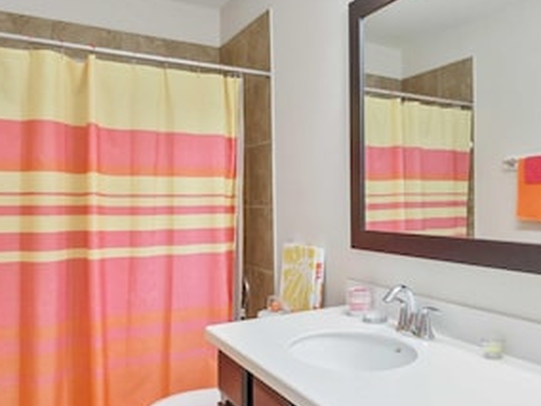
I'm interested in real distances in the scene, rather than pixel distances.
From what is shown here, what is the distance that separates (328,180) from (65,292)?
119 centimetres

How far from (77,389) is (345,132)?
5.12 ft

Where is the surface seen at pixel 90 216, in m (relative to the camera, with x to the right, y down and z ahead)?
(-0.71, 0.06, 2.27)

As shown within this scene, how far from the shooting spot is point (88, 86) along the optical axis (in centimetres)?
229

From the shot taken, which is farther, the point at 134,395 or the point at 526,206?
the point at 134,395

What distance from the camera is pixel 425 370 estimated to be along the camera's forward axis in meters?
1.13

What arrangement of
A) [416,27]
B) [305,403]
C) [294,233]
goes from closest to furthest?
[305,403], [416,27], [294,233]

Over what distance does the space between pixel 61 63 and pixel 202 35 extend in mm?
1053

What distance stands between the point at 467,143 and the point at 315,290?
93cm

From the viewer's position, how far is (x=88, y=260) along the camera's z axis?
228 centimetres

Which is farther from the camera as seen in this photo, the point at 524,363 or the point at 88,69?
the point at 88,69

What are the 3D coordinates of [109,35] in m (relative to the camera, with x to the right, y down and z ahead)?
(-0.81, -0.88, 2.91)

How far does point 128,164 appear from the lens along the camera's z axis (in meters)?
2.36

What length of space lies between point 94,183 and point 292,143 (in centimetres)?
83

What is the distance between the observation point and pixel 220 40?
315 centimetres

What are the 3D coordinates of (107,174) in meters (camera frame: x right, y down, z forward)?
(-0.66, -0.12, 2.32)

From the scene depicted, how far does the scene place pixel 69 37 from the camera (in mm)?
2839

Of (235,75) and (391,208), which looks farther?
(235,75)

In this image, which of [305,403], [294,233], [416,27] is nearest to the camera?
[305,403]

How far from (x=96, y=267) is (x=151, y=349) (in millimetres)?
443

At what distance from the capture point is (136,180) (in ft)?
7.79

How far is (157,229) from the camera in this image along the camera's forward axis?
240 cm

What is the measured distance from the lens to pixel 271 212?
2.49 metres
